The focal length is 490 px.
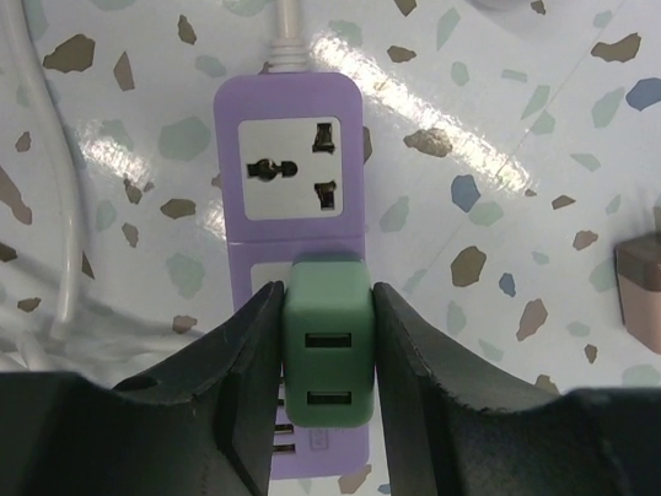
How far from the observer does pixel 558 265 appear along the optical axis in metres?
0.210

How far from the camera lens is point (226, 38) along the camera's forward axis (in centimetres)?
17.6

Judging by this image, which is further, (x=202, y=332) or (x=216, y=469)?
(x=202, y=332)

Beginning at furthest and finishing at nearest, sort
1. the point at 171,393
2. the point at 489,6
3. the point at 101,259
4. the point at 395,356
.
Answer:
the point at 101,259 > the point at 489,6 > the point at 395,356 > the point at 171,393

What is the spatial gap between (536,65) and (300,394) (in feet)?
0.494

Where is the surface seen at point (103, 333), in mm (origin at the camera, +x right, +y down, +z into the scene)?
(-98, 37, 209)

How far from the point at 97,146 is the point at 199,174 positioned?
0.040 meters

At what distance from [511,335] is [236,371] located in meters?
0.170

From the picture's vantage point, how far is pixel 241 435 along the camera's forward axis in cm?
8.1

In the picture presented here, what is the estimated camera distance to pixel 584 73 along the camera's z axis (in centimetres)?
18.6

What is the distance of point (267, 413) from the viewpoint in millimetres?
111

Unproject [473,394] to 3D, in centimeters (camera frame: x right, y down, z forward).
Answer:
(2.0, 2.0, 6.8)

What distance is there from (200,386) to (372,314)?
6.8cm

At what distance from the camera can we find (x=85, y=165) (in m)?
0.188

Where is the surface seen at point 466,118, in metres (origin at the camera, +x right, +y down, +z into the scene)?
(0.054, -0.051, 0.189)

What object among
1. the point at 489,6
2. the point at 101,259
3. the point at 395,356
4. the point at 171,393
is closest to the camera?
the point at 171,393

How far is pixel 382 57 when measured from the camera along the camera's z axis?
0.594 ft

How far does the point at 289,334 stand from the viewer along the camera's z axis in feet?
0.434

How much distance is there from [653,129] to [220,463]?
209mm

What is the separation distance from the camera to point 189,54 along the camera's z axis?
178 mm

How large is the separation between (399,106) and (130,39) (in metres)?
0.103

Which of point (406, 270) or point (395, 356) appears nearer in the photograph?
point (395, 356)
